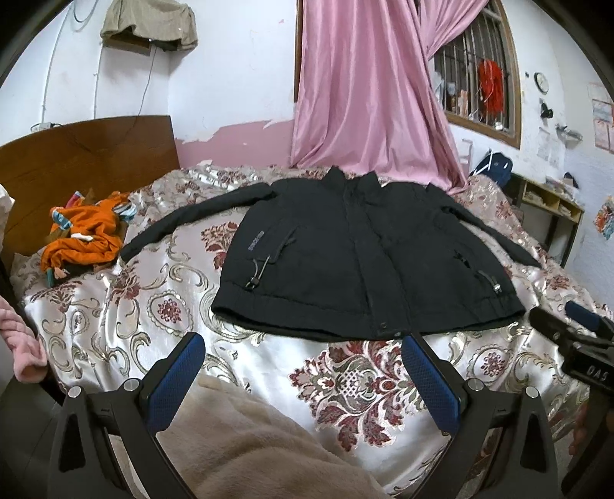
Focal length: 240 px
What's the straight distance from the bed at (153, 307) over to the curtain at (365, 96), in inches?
57.5 inches
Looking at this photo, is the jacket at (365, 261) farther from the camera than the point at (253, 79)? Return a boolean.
False
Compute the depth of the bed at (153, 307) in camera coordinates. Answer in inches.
11.1 inches
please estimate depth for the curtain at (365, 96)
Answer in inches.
43.0 inches
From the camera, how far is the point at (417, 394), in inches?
9.2 inches
